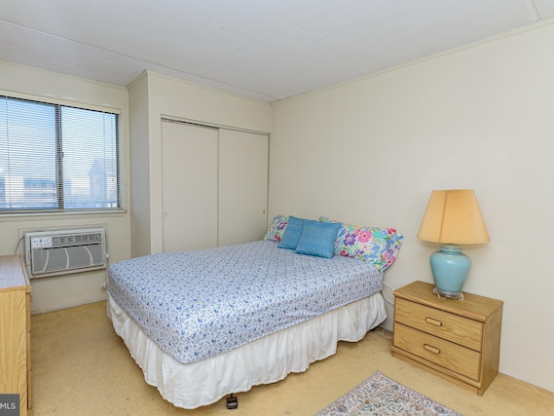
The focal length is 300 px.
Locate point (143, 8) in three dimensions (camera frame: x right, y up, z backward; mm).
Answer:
(-837, 1250, -1820)

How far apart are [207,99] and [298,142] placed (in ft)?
3.81

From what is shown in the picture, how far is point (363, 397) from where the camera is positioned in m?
1.89

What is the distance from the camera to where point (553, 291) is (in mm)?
2031

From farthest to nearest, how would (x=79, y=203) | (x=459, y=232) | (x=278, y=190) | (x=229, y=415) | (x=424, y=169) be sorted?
(x=278, y=190) > (x=79, y=203) > (x=424, y=169) > (x=459, y=232) > (x=229, y=415)

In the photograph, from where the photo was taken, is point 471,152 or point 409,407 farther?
point 471,152

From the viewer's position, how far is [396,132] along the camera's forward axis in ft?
9.03

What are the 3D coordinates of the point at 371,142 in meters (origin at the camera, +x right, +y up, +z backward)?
(0.91, 0.63, -2.93)

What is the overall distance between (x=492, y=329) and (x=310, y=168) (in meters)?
2.19

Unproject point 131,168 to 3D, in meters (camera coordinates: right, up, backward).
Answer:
(-1.66, 0.46, -3.31)

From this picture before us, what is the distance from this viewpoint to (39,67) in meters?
2.74

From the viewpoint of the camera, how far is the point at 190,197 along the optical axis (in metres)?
3.32

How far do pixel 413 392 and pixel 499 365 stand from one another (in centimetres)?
78

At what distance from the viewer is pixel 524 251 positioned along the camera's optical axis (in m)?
2.13

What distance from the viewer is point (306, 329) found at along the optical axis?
209cm

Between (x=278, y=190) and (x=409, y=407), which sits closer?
(x=409, y=407)

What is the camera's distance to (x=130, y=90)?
3.24m

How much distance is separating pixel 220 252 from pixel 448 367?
2.00 metres

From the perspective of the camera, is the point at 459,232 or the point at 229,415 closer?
the point at 229,415

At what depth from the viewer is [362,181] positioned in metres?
3.00

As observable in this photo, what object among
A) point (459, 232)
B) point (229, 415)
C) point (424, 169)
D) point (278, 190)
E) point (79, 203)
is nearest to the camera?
point (229, 415)

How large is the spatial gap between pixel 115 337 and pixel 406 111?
3.24 meters

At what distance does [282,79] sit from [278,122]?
845 mm
